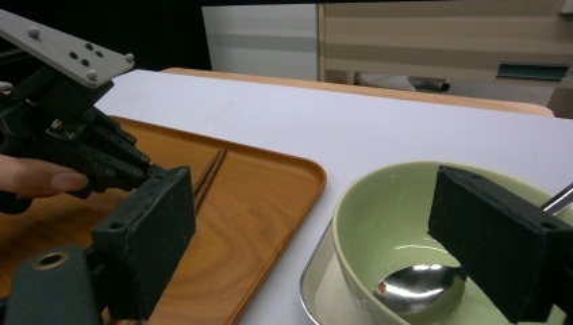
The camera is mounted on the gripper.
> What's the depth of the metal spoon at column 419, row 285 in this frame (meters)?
Approximately 0.163 m.
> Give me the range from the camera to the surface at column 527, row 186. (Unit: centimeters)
Approximately 16.2 cm.
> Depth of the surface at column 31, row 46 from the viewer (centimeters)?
Approximately 16.8 cm.
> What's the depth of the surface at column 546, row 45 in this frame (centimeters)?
Approximately 106.2 cm.
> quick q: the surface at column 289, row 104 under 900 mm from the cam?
Yes.
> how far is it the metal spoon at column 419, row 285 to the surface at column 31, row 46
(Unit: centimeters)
Approximately 25.9 cm.
